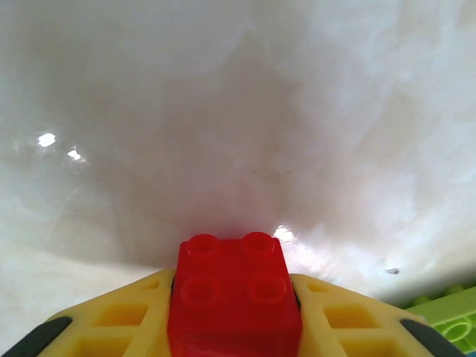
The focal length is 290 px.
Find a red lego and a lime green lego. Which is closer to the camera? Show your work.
Red lego: pixel (235, 309), depth ≈ 7.1 cm
Lime green lego: pixel (450, 314), depth ≈ 12.0 cm
Compare the depths: 7.1 < 12.0
Closer: red lego
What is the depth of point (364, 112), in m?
0.09
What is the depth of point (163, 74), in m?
0.07
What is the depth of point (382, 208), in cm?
10.4
